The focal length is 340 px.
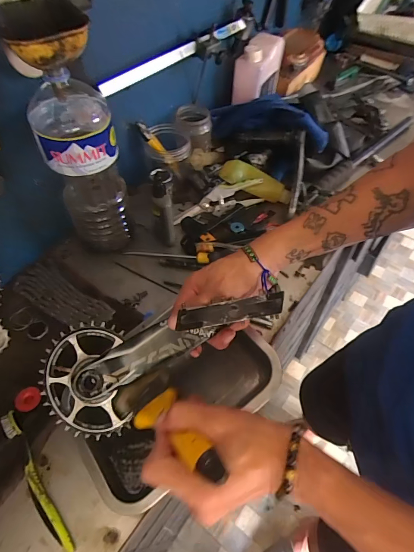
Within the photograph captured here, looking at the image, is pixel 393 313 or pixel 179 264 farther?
pixel 179 264

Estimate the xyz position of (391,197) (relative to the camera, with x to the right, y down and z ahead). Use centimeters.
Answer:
(19.1, -8.1, 35.6)

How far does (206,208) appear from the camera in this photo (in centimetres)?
68.6

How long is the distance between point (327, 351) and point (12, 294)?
126.0cm

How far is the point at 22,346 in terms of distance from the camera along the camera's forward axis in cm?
52.3

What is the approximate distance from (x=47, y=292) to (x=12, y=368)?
0.132 m

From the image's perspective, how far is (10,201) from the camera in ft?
1.764

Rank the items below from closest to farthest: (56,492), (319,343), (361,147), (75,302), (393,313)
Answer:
(56,492) → (393,313) → (75,302) → (361,147) → (319,343)

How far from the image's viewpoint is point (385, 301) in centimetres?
160.2

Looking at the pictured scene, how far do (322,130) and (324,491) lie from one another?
26.12 inches

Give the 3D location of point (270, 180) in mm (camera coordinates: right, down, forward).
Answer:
(127, -193, 696)

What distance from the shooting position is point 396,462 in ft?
1.247

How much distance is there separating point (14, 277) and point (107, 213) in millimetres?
203

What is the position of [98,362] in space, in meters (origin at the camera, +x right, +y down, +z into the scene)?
(-0.123, 0.098, 0.393)

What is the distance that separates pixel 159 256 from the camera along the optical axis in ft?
2.064

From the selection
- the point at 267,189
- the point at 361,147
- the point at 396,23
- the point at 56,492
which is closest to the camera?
the point at 56,492

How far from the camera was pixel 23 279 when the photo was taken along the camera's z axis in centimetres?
59.6

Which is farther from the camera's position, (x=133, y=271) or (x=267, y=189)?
(x=267, y=189)

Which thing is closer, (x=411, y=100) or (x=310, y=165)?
(x=310, y=165)

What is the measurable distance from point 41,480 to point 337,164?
77.3 centimetres

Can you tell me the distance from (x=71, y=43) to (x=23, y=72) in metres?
0.107

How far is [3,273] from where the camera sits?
23.12 inches

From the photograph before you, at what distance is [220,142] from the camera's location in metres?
0.799
